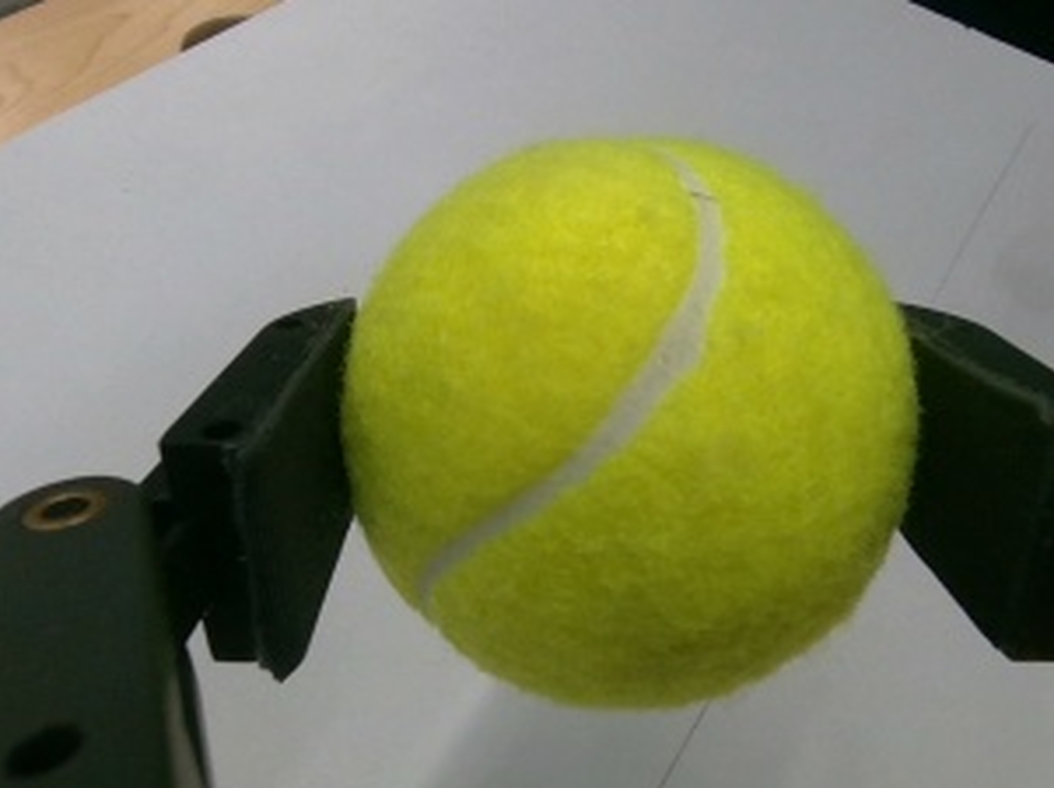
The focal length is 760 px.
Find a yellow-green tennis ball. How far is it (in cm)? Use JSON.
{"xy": [632, 418], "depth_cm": 7.2}
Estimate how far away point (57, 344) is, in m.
0.228
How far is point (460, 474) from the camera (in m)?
0.079
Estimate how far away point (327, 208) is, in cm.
27.2
